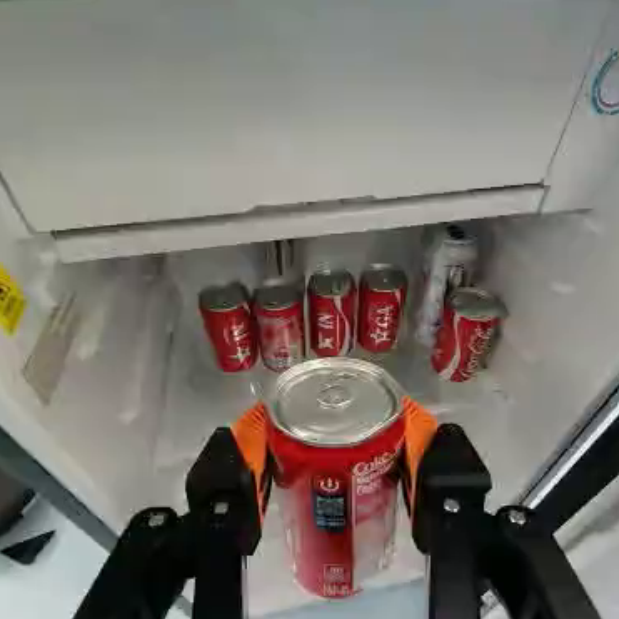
If a hook dragged the fridge at (140, 129) horizontally until it lined up with the picture's centre, would it move right or left? -> right
If the camera pans right, does the fridge at (140, 129) leave the frame later or earlier than whatever is at the centre right now? -> earlier
